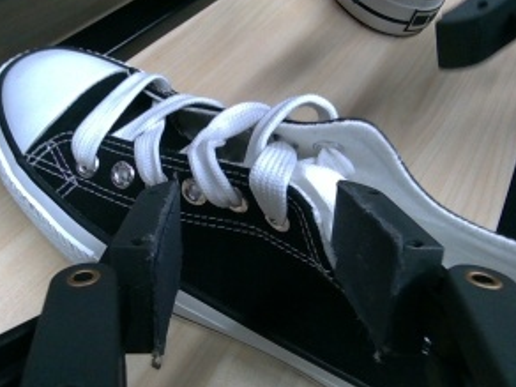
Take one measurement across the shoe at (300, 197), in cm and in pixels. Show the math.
True size ~ 9.2 cm
Opposite edges: (232, 337), (340, 118)
Apparent size = sqrt((340 - 232)**2 + (337 - 118)**2) = 244 px
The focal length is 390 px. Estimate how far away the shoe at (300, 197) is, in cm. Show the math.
Depth = focal length * true size / apparent size = 390 * 9.2 / 244 = 14.7 cm
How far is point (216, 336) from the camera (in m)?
0.16
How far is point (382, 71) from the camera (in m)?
0.27
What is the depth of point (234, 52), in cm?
26.1
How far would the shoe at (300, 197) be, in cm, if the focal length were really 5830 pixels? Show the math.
Depth = focal length * true size / apparent size = 5830 * 9.2 / 244 = 219.8 cm
